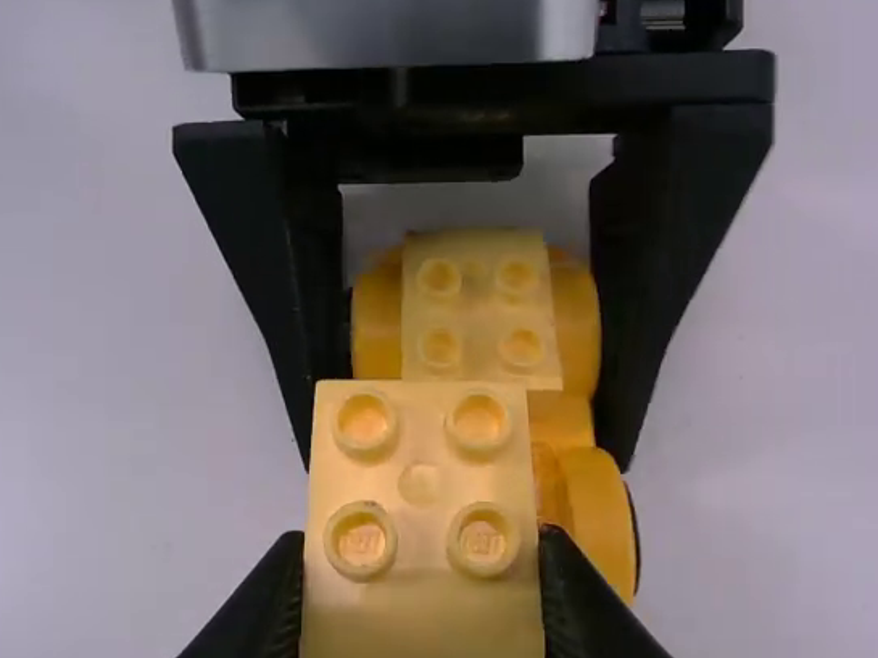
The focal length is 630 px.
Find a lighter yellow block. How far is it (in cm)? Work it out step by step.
Pixel: (476, 318)
Opposite edges: (401, 310), (553, 310)
Size in the image = 553 − 401 = 152 px
Real size ≈ 3.1 cm
Distance from the camera = focal length × real size ÷ size in the image = 630 × 3.1 ÷ 152 = 12.8 cm
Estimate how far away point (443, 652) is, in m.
0.081
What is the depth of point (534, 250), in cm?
13.4
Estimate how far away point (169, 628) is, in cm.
14.2
